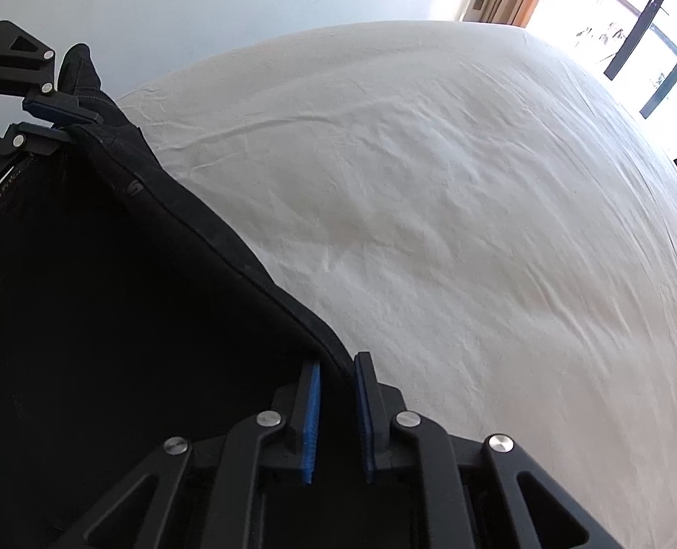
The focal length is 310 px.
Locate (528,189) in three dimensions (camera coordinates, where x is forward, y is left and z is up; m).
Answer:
(0.223, -0.163, 0.073)

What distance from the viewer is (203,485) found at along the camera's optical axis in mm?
61

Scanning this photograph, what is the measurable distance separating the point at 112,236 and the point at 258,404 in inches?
5.23

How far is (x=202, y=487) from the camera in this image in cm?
6.1

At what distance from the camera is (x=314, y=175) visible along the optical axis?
19.1 centimetres

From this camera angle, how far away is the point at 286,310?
0.111 meters

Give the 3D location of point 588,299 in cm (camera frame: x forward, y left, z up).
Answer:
(19.6, -20.9, -2.0)

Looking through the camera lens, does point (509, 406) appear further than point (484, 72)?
No

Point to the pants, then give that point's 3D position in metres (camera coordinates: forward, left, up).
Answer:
(83, 284), at (0.140, 0.153, -0.005)

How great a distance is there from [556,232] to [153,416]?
31.0 centimetres

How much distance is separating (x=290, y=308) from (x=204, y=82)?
0.750 feet

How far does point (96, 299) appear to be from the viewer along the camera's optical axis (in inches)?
5.50

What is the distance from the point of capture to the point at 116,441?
0.117 metres

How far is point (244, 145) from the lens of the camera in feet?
0.633

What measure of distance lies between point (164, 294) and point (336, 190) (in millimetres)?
119

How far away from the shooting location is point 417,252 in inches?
7.19

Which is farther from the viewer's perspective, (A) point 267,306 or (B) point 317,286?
(B) point 317,286

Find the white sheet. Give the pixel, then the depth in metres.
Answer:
(434, 209), 0.196 metres

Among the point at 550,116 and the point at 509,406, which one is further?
the point at 550,116
